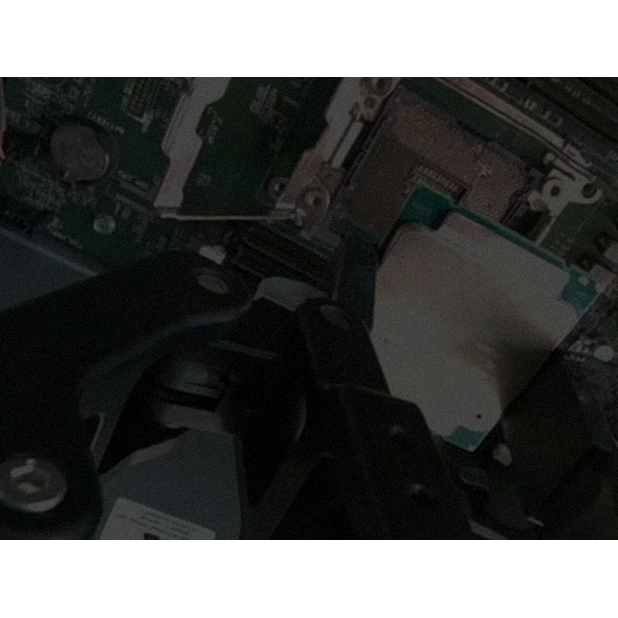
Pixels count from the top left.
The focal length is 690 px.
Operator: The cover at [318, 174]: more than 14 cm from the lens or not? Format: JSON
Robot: {"result": true}
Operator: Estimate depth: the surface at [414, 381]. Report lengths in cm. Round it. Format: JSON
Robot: {"result_cm": 15}
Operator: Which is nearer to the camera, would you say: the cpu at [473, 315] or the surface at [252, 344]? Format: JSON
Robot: {"result": "surface at [252, 344]"}
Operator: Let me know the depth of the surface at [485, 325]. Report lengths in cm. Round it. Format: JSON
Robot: {"result_cm": 14}
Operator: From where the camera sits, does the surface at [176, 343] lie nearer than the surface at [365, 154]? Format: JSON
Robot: {"result": true}
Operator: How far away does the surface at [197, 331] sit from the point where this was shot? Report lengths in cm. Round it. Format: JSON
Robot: {"result_cm": 10}
